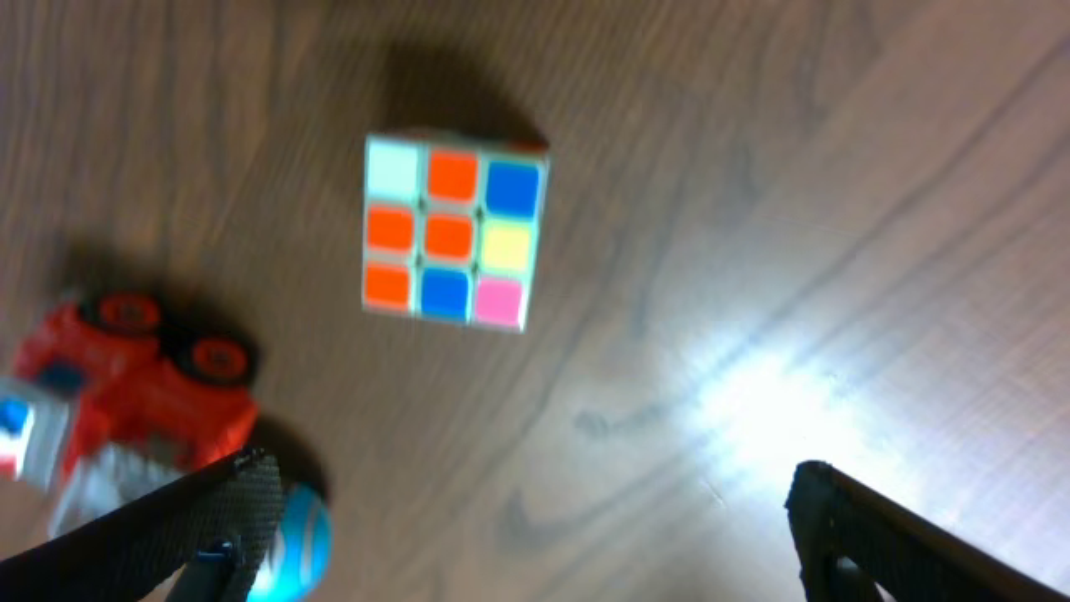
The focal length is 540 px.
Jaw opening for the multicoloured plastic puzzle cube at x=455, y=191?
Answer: 2.2 inches
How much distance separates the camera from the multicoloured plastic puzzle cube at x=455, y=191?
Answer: 6.6 inches
